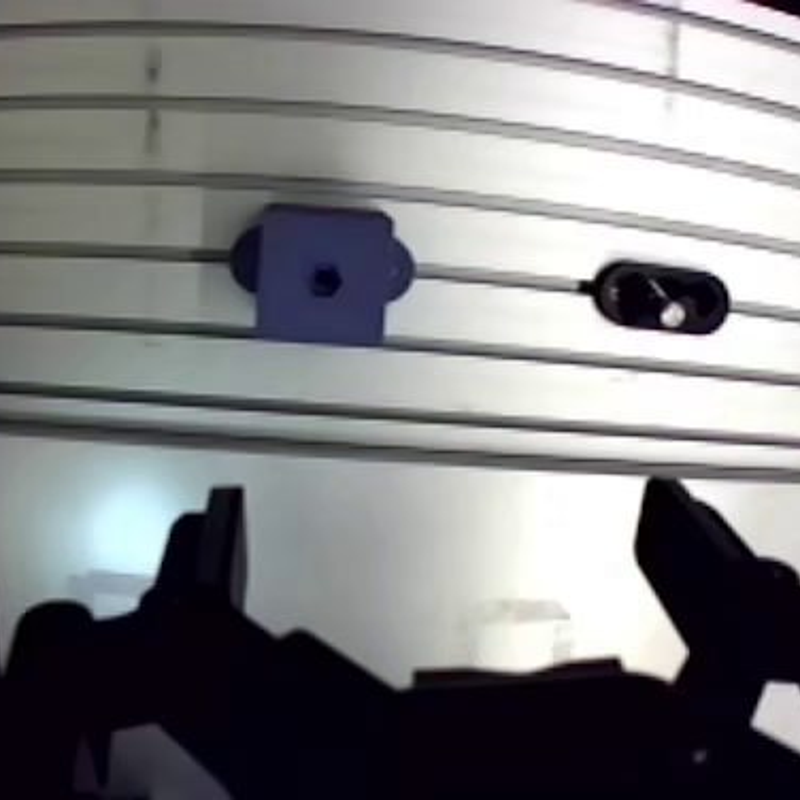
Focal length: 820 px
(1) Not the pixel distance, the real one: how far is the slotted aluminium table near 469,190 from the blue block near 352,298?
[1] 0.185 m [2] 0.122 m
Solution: 2
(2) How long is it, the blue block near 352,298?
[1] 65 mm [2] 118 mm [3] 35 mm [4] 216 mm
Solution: 2
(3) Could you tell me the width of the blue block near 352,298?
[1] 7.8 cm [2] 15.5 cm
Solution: 1
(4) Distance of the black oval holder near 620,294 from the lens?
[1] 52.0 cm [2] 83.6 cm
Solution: 1
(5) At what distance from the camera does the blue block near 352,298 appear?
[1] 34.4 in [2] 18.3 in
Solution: 2
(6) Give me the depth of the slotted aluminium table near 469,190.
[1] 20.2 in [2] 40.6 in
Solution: 1
